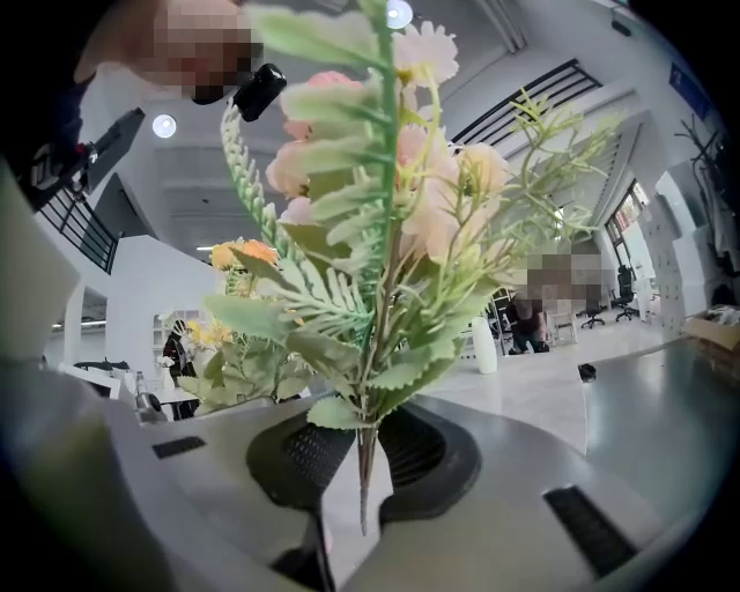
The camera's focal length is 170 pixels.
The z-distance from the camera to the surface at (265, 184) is 162 in.
